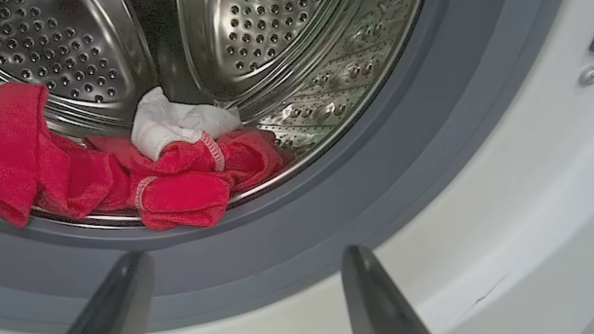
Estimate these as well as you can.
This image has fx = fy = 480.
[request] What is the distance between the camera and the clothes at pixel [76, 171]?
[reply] Approximately 9.9 inches.
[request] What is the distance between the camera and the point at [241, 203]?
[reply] Approximately 10.9 inches.
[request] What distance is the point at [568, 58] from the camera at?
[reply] Approximately 8.1 inches.
